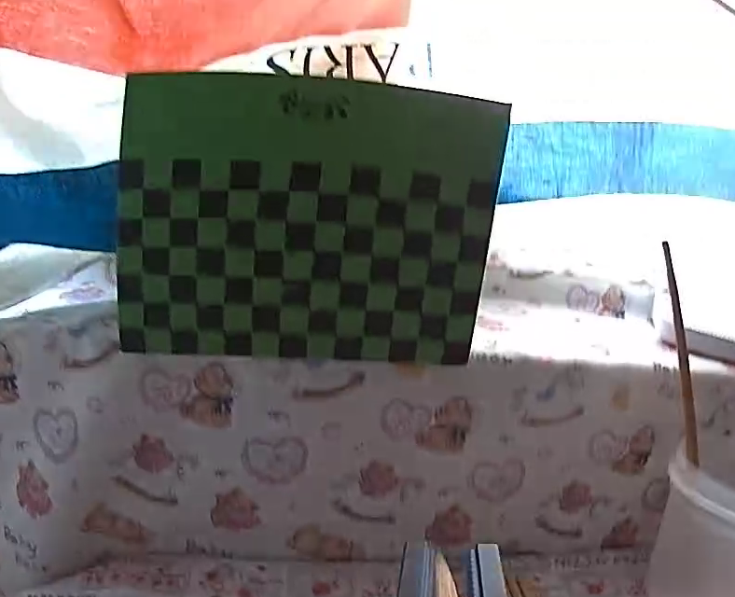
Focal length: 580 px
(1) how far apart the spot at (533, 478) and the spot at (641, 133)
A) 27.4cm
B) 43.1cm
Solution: A) 27.4cm
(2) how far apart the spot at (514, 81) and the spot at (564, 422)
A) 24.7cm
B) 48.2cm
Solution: A) 24.7cm
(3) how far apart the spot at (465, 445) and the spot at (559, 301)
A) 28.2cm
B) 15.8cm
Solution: B) 15.8cm
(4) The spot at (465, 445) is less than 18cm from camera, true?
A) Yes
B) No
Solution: B) No
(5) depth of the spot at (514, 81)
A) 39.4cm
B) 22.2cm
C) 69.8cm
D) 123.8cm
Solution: A) 39.4cm
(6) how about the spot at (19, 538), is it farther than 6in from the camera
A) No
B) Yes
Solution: B) Yes
